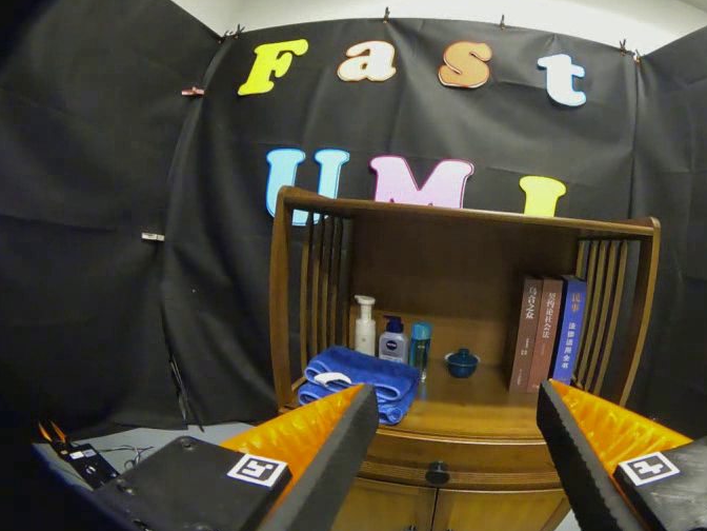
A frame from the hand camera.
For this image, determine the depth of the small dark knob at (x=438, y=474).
The distance between the lens and the small dark knob at (x=438, y=474) is 43.2 centimeters.

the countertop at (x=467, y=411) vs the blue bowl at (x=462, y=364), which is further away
Between the blue bowl at (x=462, y=364) and the countertop at (x=467, y=411), the one that lies farther from the camera is the blue bowl.

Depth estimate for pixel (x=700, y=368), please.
From where the picture was taken, pixel (x=700, y=368) is about 53.0 centimeters away.

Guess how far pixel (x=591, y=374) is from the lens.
From the viewpoint of this photo, pixel (x=591, y=374) is 49.1 centimeters away.

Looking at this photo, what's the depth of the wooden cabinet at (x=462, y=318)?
The distance from the camera to the wooden cabinet at (x=462, y=318) is 75.6 centimeters.

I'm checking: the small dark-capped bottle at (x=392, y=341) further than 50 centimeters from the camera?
Yes.

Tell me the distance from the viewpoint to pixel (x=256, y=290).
Seen from the camera, pixel (x=256, y=290) lies at a depth of 127.1 centimeters.

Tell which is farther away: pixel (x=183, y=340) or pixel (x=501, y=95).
Looking at pixel (x=183, y=340) and pixel (x=501, y=95), the one further back is pixel (x=183, y=340).

